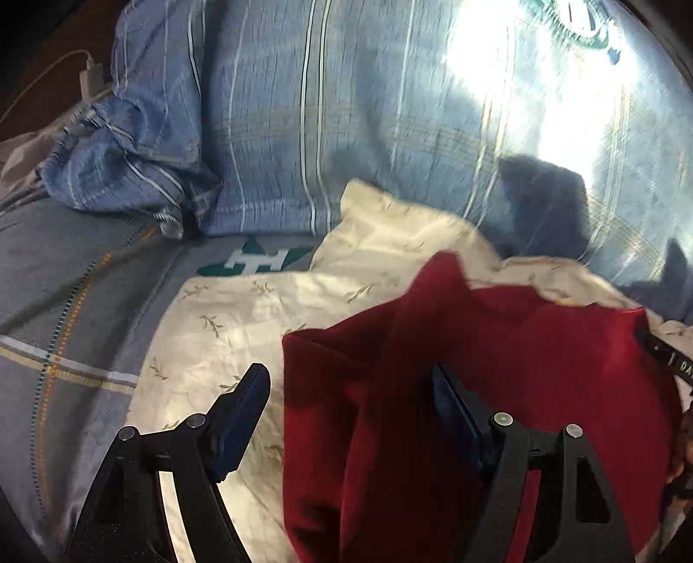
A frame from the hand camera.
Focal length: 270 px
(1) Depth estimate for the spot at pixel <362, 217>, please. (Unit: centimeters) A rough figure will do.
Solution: It's 18 cm away.
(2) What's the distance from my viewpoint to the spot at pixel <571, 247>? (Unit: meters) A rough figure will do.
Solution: It's 0.17 m away.
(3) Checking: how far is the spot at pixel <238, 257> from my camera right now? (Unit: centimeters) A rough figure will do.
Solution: About 17 cm.
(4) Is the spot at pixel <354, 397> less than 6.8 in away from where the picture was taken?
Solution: Yep
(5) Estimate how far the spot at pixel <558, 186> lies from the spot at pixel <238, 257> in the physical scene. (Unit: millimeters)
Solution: Looks like 242 mm.
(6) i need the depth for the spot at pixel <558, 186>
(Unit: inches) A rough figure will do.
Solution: The spot at pixel <558, 186> sits about 6 in away.
